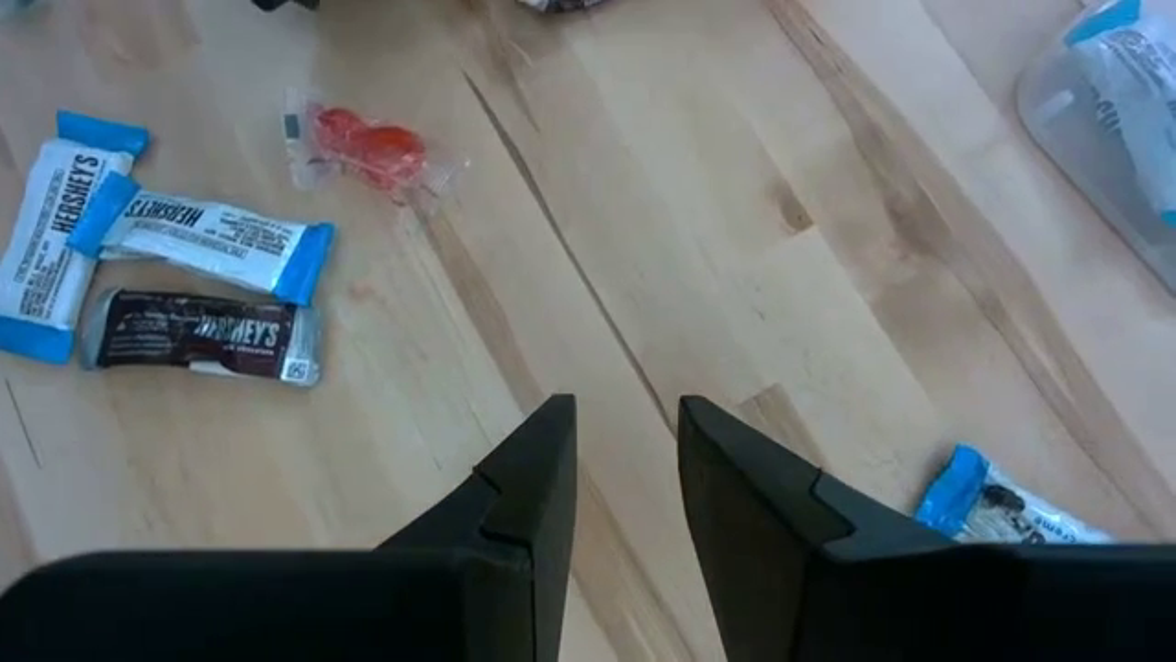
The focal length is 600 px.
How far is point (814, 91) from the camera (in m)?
0.233
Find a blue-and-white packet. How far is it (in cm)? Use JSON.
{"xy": [260, 251], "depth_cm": 21.5}
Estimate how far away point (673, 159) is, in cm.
23.0
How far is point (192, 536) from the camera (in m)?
0.212
